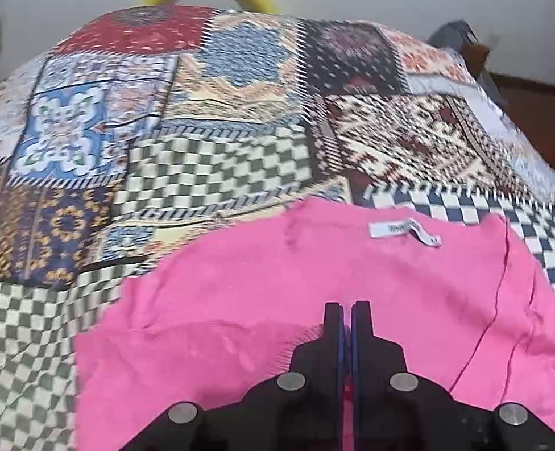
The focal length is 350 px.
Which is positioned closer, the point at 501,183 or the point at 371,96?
the point at 501,183

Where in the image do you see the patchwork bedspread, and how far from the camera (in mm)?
[212,131], 373 mm

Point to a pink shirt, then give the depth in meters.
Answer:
(290, 307), 0.211 meters

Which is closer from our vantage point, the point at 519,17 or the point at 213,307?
the point at 213,307

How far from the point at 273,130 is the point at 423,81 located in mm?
247

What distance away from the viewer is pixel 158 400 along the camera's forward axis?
177 mm

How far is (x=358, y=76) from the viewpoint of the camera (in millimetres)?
444

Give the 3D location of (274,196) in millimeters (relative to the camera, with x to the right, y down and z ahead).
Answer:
(-3, -25, 302)

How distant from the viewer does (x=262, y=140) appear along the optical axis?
1.167 feet

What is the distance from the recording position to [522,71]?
140.8 centimetres

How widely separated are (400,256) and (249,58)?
36.3 cm

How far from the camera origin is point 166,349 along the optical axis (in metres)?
0.198

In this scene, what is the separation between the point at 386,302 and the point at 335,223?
2.72 inches

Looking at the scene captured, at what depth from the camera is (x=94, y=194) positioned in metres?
0.361

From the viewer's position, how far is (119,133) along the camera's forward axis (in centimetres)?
37.6

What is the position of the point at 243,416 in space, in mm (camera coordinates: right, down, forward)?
(-9, 41, 69)

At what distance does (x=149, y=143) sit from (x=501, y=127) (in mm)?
445

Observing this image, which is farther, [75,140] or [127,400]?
[75,140]

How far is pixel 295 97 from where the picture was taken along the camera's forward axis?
411 mm
